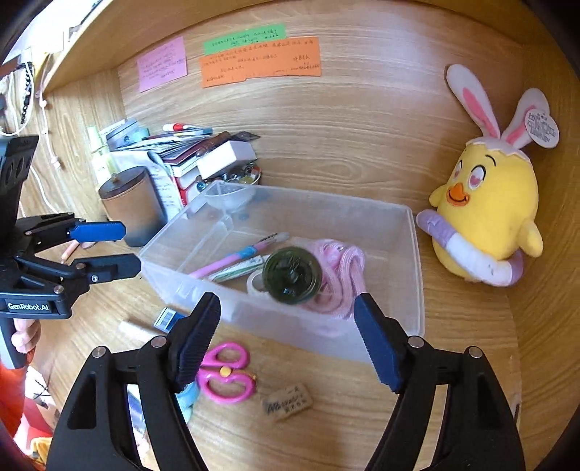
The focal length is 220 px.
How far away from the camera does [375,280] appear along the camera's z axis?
24.6cm

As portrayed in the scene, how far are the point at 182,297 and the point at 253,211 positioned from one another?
153mm

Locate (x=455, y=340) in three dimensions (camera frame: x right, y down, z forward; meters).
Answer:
(0.181, 0.107, 0.169)

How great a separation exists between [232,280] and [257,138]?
23.9cm

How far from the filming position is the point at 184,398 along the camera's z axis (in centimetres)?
13.9

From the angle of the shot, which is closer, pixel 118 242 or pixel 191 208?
pixel 191 208

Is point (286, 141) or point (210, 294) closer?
point (210, 294)

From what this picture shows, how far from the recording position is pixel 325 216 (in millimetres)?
270

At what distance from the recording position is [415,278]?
15.7 cm

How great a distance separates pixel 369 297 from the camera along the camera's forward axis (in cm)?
10.2

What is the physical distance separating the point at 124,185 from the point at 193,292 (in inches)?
8.05

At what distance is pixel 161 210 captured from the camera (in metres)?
0.342

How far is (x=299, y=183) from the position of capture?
0.377 m

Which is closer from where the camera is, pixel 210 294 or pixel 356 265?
pixel 210 294

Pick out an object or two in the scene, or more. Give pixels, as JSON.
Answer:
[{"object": "clear plastic bin", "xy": [405, 290]}, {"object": "yellow chick toy", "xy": [485, 216]}, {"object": "pink cord", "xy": [341, 278]}]

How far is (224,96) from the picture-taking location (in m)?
0.314

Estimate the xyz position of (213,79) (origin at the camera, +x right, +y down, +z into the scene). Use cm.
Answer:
(-12.4, -27.4, 29.5)

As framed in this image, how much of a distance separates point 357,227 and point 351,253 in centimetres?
4.1
